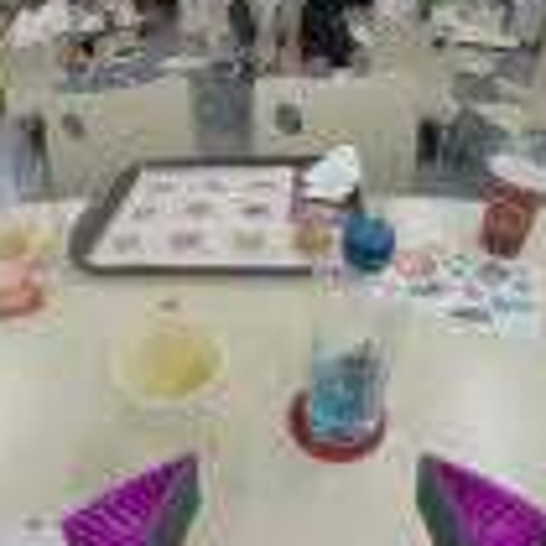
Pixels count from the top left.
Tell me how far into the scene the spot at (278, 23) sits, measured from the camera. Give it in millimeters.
Around 2685mm.
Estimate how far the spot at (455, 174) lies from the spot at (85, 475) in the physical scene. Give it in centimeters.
Around 243.2cm.
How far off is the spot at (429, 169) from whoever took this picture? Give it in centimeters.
Around 239.0cm.
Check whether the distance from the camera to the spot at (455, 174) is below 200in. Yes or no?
Yes.
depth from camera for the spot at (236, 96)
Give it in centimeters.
Around 347.8cm.
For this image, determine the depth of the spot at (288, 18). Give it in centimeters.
Around 244.1cm.
